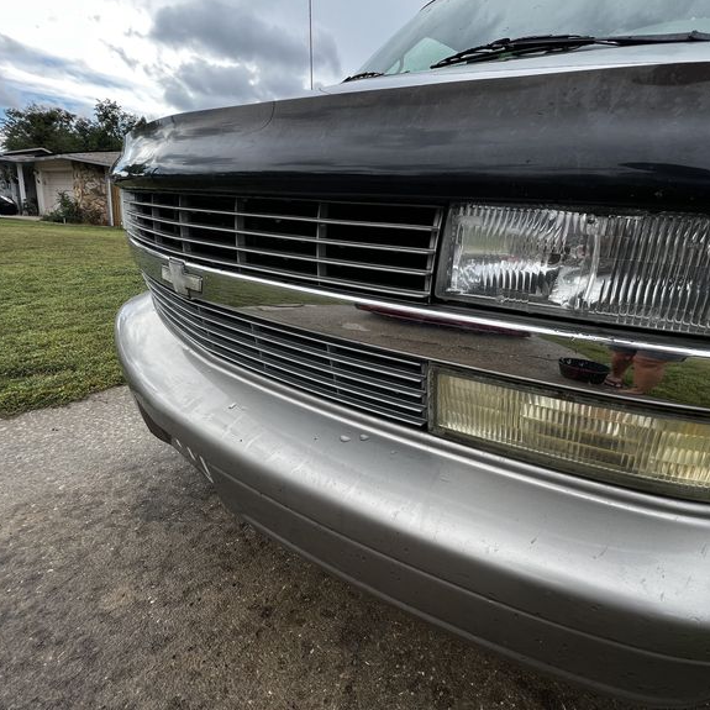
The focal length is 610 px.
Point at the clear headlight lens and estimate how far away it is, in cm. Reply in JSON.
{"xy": [672, 271], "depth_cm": 62.9}
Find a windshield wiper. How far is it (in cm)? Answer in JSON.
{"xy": [561, 46], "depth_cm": 107.4}
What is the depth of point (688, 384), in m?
0.635
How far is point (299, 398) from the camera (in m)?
0.937
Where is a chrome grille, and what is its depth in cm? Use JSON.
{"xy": [293, 240], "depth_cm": 85.4}
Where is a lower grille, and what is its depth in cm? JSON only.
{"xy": [301, 357], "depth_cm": 92.5}
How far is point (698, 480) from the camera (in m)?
0.675
